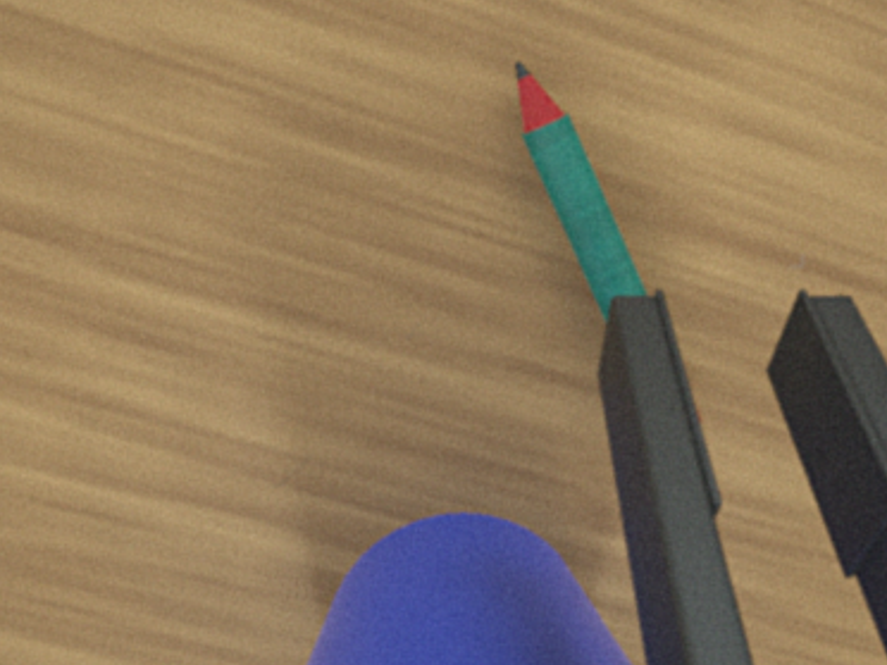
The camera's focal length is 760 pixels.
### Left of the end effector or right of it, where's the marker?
Left

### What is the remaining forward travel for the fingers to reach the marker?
~4.8 centimetres

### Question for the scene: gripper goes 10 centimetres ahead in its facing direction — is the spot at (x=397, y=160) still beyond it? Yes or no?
No

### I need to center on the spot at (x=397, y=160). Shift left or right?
Left

